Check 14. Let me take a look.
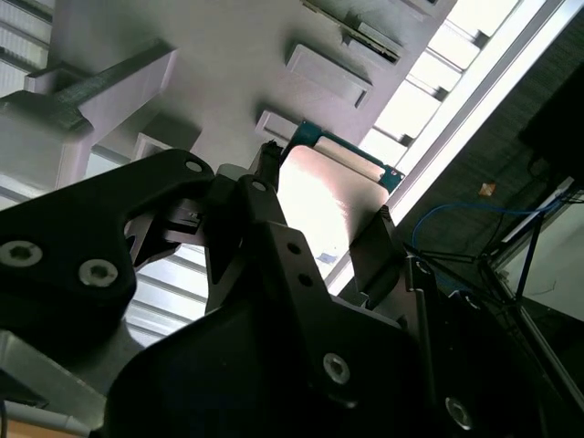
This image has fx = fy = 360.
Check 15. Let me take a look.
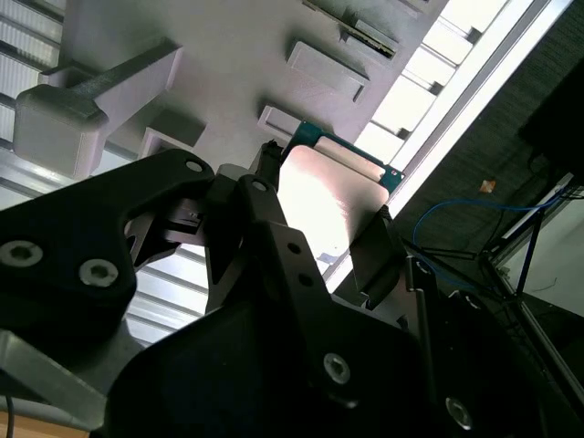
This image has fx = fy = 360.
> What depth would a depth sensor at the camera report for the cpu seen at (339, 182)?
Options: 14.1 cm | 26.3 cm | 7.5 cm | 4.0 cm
14.1 cm
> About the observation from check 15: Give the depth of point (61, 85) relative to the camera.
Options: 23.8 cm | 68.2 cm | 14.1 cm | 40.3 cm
23.8 cm
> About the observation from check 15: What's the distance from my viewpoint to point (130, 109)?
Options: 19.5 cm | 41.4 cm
19.5 cm
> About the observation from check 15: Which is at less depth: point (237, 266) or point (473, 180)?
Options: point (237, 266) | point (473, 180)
point (237, 266)
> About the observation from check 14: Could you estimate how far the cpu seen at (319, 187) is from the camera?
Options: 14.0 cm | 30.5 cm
14.0 cm
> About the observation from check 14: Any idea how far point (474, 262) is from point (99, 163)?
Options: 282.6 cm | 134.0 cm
134.0 cm
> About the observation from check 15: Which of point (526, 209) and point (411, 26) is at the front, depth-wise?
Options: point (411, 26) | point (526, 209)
point (411, 26)
